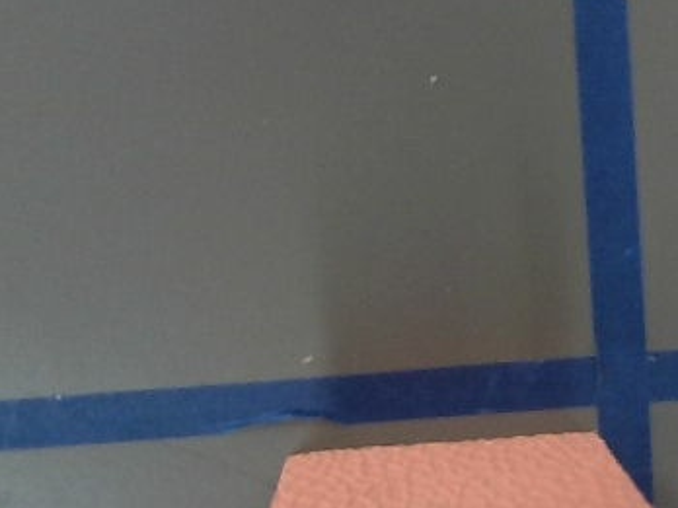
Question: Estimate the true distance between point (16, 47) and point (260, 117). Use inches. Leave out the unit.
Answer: 1.8

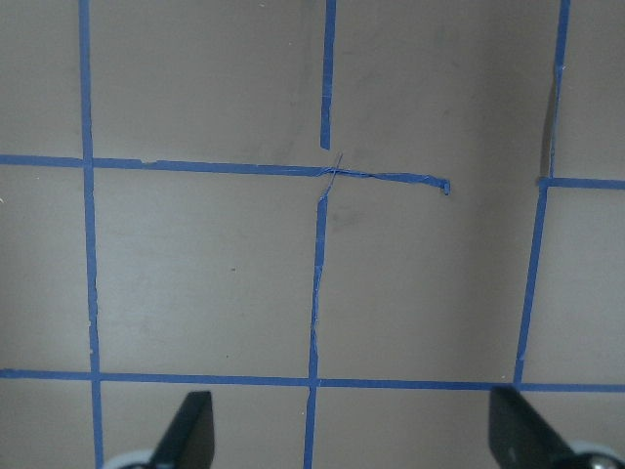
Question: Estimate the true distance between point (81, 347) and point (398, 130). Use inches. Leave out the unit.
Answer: 16.5

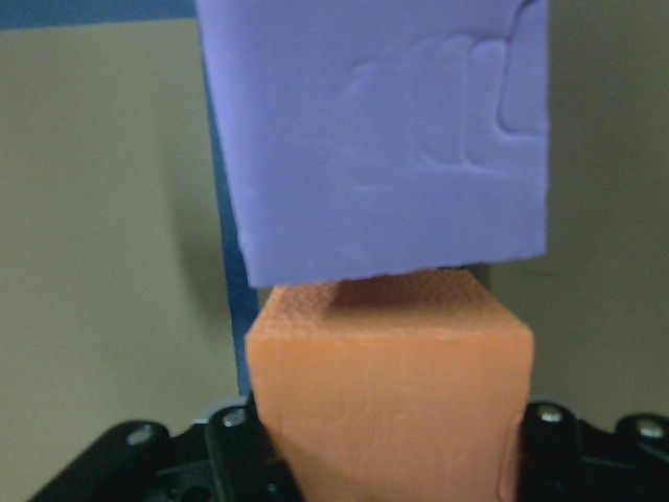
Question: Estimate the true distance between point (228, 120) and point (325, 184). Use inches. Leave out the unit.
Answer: 0.8

